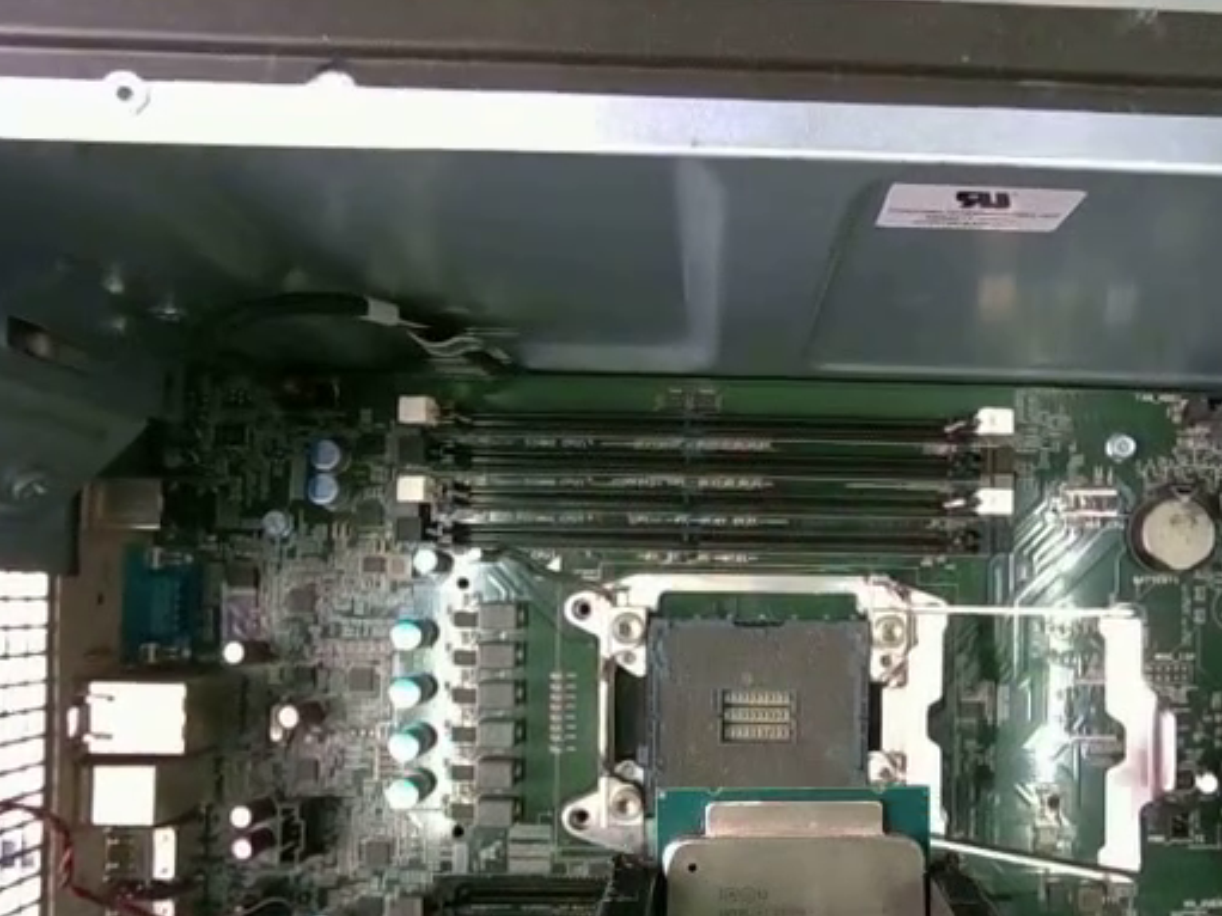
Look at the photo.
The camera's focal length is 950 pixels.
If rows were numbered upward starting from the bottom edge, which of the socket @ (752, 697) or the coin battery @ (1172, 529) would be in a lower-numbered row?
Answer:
the socket
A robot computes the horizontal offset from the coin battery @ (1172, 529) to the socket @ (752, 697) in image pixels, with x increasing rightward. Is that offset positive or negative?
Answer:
negative
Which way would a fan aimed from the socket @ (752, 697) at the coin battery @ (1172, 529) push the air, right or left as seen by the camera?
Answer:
right
